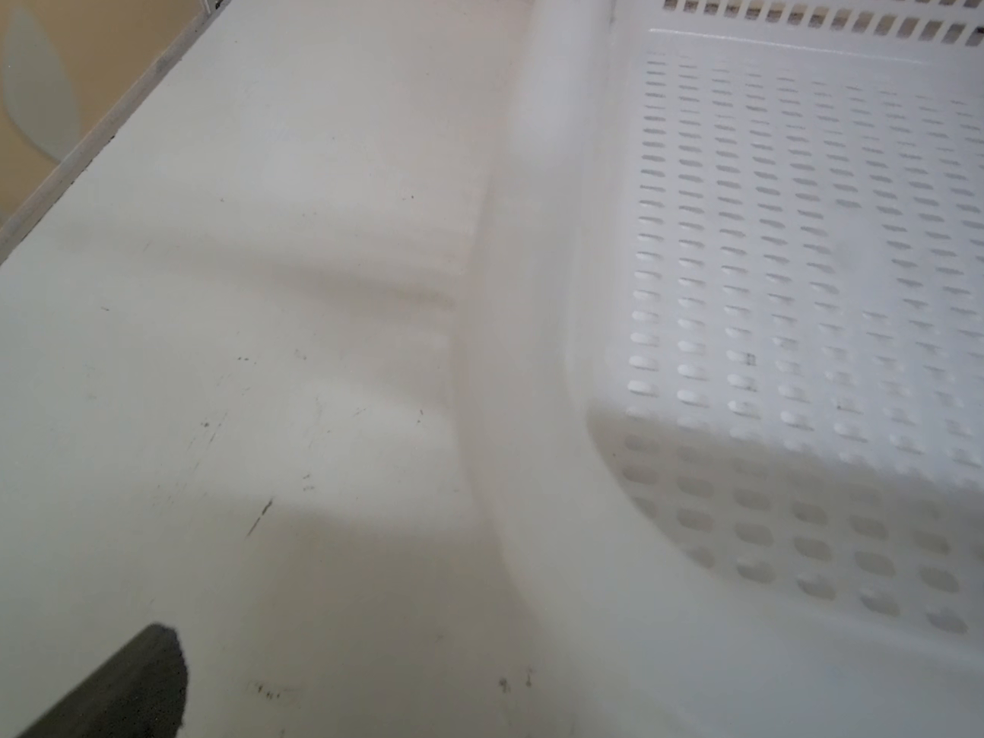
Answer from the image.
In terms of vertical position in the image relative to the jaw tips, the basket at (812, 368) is further up.
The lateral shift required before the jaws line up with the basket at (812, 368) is 0.13 meters right.
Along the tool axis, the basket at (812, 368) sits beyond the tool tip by 0.09 meters.
